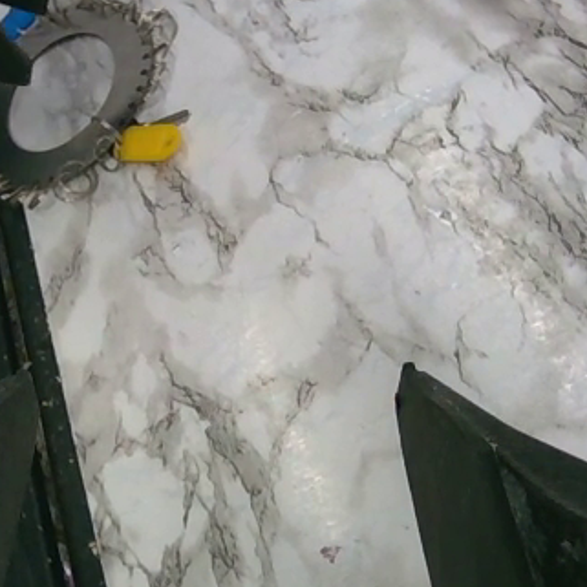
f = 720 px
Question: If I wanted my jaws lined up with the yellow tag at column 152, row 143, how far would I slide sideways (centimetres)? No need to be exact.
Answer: left 4

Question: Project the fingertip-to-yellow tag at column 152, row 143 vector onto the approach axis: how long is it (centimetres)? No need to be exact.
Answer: 24

